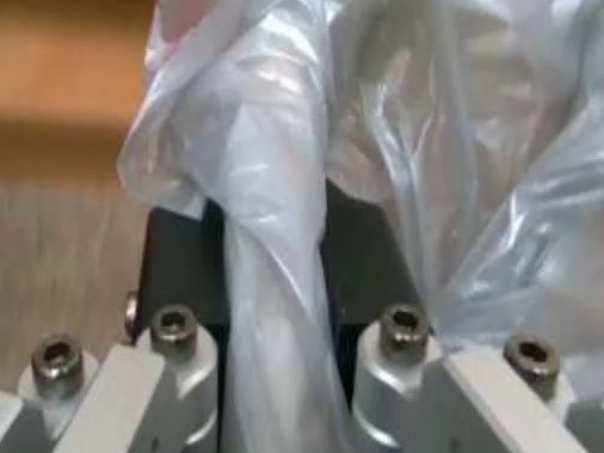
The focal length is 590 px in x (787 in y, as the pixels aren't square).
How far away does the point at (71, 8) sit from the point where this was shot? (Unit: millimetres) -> About 452 millimeters
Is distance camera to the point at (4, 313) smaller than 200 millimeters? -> No
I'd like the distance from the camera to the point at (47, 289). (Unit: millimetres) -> About 397 millimeters
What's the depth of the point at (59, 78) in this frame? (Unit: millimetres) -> About 412 millimeters
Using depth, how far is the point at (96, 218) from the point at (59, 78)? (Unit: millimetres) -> About 84 millimeters
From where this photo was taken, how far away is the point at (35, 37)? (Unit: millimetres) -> About 426 millimeters
